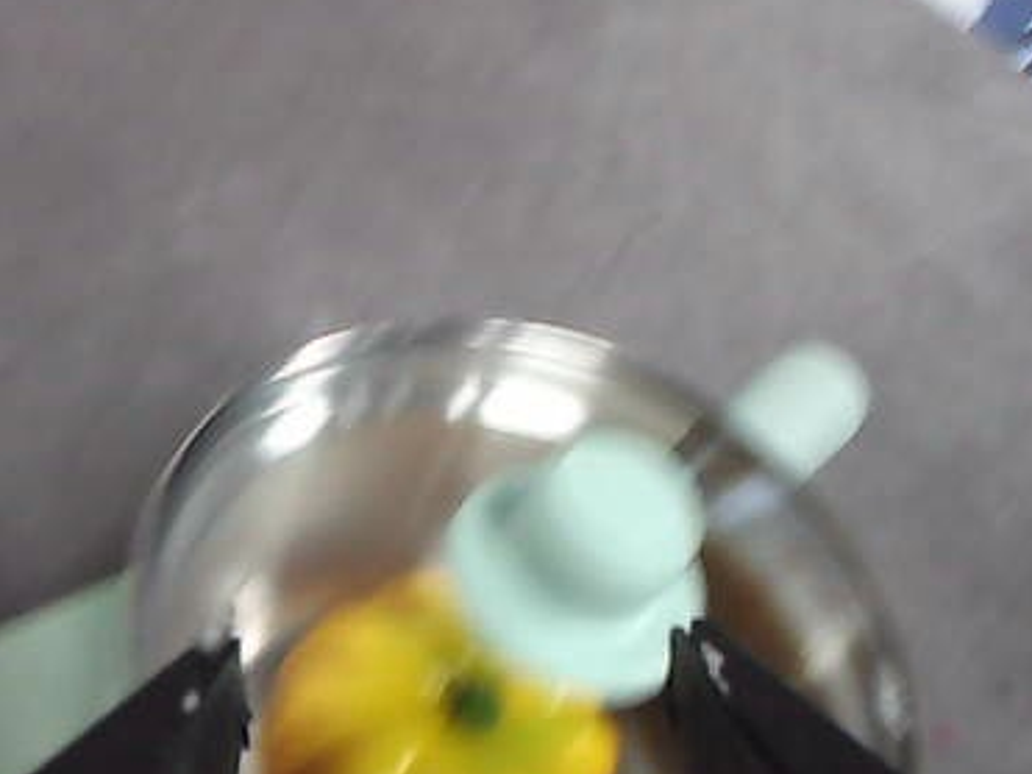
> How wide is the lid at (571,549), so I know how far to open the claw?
about 48 mm
